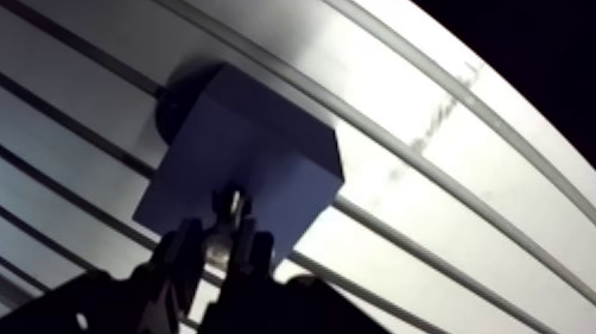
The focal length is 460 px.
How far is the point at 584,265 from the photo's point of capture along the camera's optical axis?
0.999 feet

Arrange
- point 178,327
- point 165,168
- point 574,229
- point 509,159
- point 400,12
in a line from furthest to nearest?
1. point 574,229
2. point 509,159
3. point 400,12
4. point 165,168
5. point 178,327

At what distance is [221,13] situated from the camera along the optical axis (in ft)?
0.78

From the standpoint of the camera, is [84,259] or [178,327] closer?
[178,327]

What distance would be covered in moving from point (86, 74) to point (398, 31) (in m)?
0.19

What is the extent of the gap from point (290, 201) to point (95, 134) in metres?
0.15

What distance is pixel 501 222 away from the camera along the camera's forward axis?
296mm

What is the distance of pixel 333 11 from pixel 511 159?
146 millimetres

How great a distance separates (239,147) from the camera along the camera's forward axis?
0.20 m

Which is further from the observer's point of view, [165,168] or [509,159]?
[509,159]

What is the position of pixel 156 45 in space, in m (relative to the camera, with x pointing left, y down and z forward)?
(0.081, -0.070, 0.246)

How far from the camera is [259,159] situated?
0.20 metres

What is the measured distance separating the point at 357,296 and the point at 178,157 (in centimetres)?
18.4

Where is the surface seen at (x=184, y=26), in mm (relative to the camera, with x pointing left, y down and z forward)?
(63, -79, 242)

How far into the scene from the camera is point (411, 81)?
253 millimetres

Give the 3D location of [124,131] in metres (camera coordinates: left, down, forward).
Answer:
(0.107, -0.023, 0.267)

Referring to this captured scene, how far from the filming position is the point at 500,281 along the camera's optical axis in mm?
309

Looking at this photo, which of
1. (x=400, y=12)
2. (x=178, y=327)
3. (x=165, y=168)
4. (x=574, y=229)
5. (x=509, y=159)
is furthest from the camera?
(x=574, y=229)

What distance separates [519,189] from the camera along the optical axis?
27.9cm

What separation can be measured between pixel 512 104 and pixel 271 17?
0.15 m

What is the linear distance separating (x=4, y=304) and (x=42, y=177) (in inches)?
5.15

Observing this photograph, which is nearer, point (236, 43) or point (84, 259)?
point (236, 43)

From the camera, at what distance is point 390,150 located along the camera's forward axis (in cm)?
27.3
